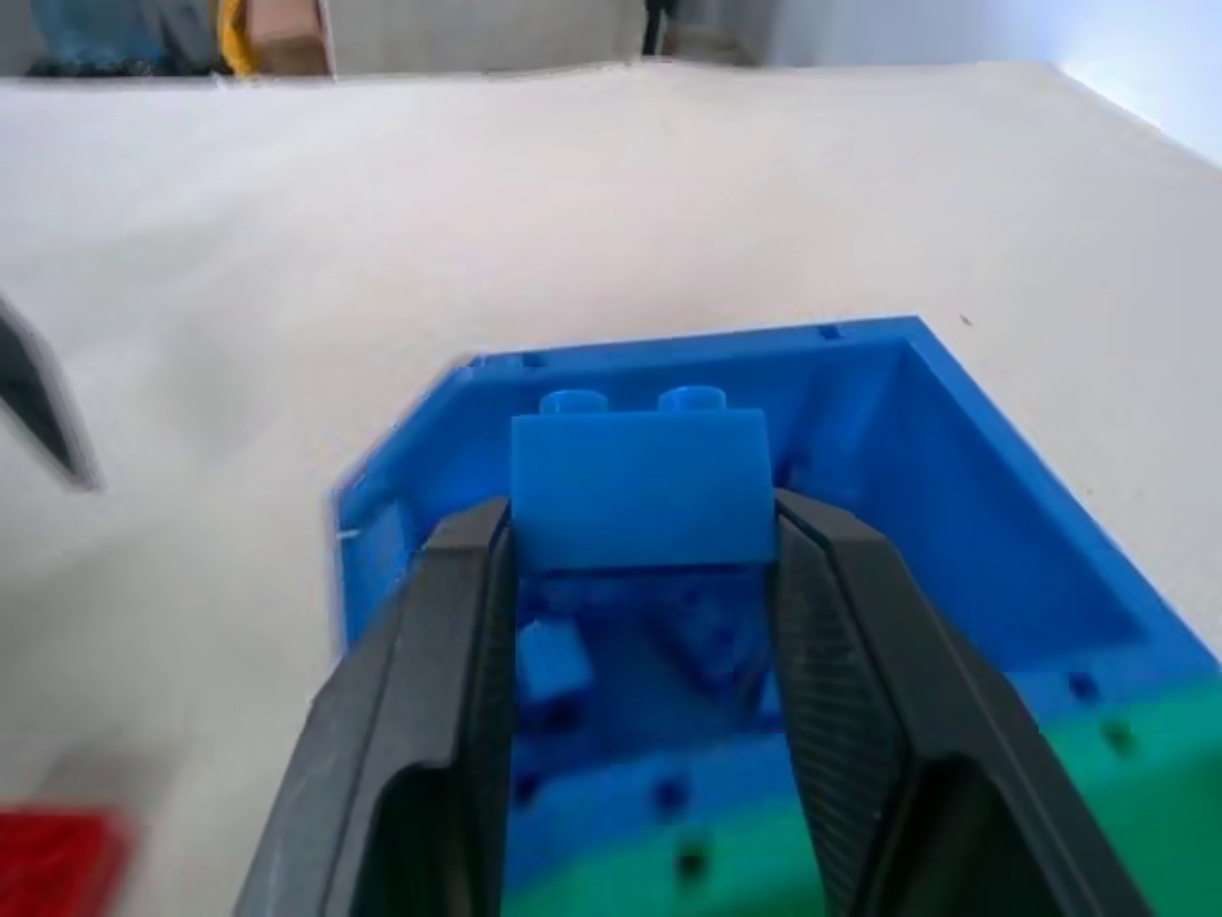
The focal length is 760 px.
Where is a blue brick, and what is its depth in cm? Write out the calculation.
Pixel: (640, 488)
Edges: (510, 492), (770, 483)
Apparent size = sqrt((770 - 510)^2 + (492 - 483)^2) = 260 px
Real size ≈ 3.2 cm
Depth = focal length * real size / apparent size = 760 * 3.2 / 260 = 9.4 cm
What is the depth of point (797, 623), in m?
0.08
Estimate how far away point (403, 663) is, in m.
0.07
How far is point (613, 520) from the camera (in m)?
0.09
